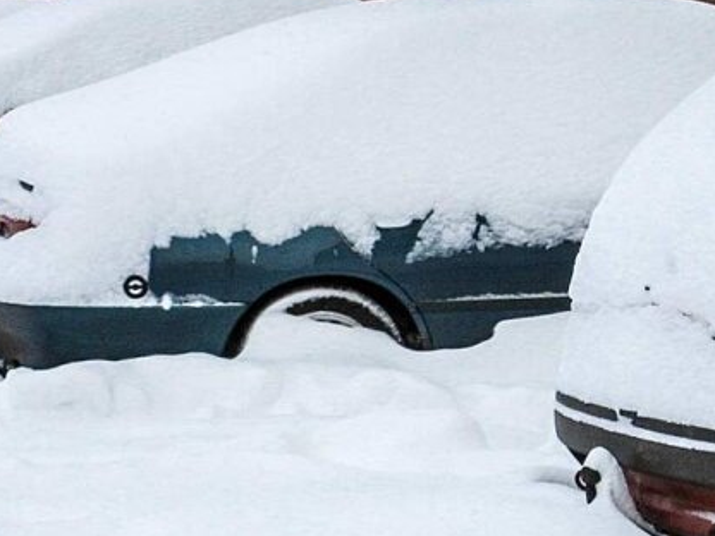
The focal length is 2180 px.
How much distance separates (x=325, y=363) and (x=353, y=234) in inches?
18.4

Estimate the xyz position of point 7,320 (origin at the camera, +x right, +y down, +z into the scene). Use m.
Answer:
(-1.25, 0.19, 7.82)

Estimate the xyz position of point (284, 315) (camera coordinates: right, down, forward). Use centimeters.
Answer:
(-26, 17, 782)

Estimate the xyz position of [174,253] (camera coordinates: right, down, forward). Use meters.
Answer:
(-0.64, -0.05, 7.64)

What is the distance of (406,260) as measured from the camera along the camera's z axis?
7763mm

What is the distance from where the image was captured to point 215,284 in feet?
25.2

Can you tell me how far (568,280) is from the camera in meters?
7.86

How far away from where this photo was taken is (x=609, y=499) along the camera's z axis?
18.9 feet

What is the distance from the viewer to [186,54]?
9.07m

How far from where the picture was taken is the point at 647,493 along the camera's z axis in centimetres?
559

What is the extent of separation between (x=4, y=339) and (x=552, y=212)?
204 centimetres

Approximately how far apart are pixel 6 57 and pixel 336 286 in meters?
5.43

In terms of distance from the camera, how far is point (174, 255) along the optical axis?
7.64 m

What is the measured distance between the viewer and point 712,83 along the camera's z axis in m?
6.10

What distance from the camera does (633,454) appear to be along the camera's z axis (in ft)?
18.1
